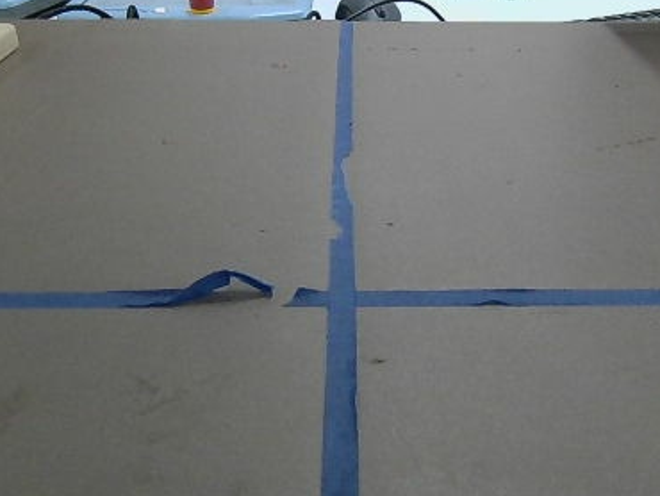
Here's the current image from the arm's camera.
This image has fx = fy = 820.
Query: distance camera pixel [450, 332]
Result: 28.8 cm
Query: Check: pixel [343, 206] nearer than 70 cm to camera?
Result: yes
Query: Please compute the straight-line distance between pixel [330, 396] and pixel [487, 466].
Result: 5.3 cm
